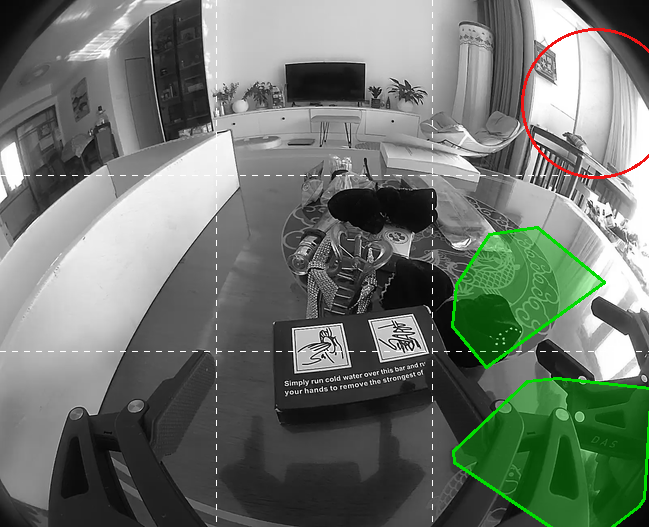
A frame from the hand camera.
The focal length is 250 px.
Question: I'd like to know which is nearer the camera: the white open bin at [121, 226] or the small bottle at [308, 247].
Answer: The white open bin

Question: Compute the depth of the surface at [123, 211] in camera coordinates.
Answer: Roughly 0.149m

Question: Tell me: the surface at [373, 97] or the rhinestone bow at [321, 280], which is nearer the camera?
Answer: The rhinestone bow at [321, 280]

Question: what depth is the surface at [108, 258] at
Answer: Roughly 0.141m

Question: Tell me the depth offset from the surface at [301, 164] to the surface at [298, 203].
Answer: Roughly -0.123m

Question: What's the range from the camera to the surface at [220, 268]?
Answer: Roughly 0.238m

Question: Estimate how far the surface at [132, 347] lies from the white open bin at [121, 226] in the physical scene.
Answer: Roughly 0.104m

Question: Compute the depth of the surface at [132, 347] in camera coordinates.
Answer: Roughly 0.170m

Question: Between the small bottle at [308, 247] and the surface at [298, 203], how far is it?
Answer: Roughly 0.131m

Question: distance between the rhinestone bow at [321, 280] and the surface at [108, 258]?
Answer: Roughly 0.167m

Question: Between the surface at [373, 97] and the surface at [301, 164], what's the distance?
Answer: Roughly 2.584m

